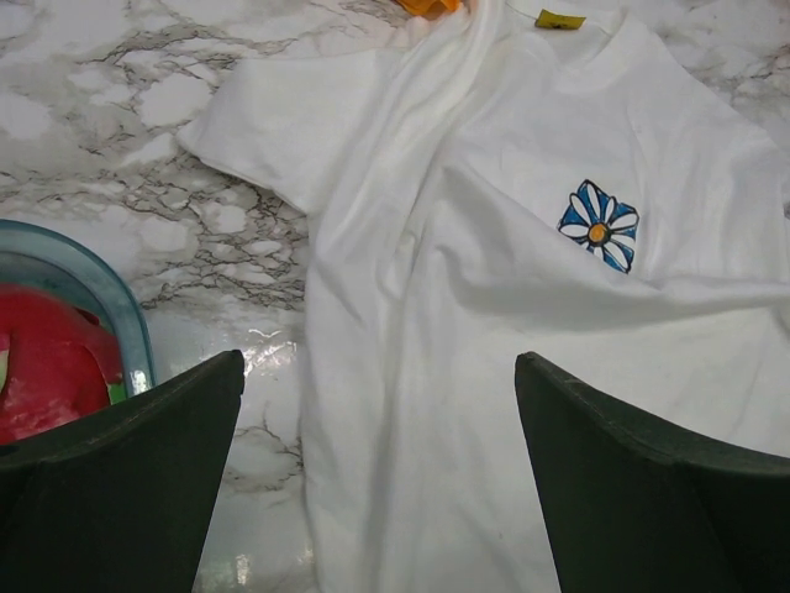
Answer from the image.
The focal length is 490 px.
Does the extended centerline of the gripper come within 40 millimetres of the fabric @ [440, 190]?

No

